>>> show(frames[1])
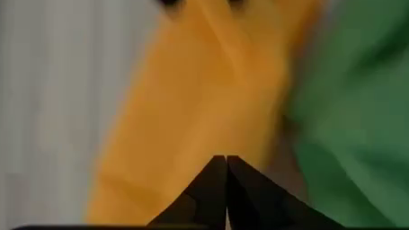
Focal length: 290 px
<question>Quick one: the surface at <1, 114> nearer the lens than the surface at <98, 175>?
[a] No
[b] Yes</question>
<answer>a</answer>
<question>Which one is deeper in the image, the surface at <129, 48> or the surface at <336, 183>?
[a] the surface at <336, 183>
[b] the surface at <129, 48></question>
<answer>b</answer>
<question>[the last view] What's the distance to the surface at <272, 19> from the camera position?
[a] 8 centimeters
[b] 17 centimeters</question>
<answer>b</answer>
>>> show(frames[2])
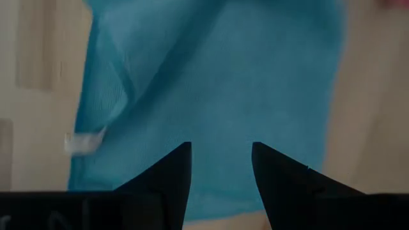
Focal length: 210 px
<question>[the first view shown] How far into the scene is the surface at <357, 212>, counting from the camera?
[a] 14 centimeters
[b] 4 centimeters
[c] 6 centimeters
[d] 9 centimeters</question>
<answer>a</answer>
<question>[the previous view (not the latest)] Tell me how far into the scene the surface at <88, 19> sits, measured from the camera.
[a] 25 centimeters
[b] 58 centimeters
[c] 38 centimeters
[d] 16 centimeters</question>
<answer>a</answer>
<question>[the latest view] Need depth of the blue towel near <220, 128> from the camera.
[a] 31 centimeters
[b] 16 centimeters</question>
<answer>b</answer>
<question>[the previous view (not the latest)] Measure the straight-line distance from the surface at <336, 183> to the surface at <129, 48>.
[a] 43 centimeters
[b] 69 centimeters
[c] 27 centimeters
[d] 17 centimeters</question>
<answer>d</answer>
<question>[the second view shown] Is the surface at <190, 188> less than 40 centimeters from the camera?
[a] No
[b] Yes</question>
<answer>b</answer>
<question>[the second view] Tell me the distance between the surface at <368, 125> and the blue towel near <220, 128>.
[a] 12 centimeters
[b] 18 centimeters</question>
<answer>a</answer>
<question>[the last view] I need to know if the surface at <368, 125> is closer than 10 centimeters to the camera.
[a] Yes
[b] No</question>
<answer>b</answer>
